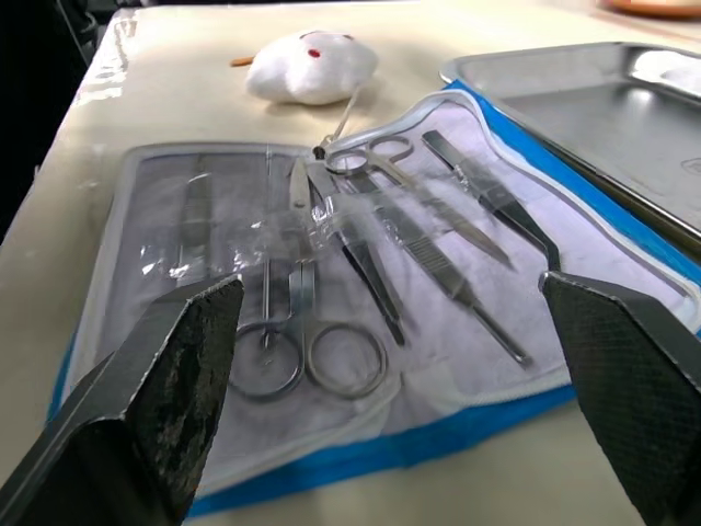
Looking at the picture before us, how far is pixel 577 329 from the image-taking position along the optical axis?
8.5cm

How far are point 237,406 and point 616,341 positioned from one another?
0.09 metres

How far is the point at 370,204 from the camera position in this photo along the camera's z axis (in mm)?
186

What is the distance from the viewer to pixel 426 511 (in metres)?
0.10

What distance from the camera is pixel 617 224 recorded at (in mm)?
156

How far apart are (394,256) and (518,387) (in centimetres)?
6.3

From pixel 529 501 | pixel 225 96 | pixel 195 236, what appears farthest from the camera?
pixel 225 96

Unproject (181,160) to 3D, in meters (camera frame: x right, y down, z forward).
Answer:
(-0.088, -0.052, 0.224)

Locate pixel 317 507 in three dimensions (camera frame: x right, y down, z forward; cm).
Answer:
(-0.7, 5.7, 9.8)

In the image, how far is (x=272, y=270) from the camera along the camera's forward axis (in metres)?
0.15

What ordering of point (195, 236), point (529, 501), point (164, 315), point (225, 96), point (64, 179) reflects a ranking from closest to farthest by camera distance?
point (164, 315) → point (529, 501) → point (195, 236) → point (64, 179) → point (225, 96)

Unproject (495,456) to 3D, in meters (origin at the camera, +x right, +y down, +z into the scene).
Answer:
(0.037, 0.050, 0.107)

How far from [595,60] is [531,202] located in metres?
0.23

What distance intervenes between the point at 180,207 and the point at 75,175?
0.237 ft

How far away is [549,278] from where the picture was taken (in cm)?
9.7

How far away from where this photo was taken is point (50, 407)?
0.12 metres

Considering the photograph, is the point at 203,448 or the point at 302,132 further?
the point at 302,132

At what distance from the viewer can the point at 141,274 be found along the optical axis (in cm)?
15.3

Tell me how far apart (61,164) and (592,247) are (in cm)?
25.3

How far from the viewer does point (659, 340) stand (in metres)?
0.06

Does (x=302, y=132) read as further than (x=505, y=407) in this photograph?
Yes

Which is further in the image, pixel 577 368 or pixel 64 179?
pixel 64 179

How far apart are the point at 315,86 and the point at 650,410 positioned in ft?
0.82
